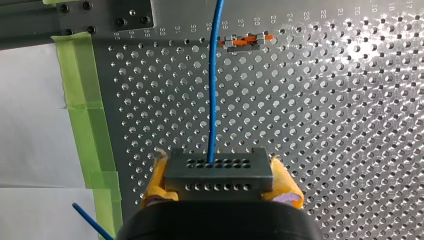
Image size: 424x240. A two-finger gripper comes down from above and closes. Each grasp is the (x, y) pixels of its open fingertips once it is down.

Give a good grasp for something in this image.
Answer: [[244, 23], [248, 59]]

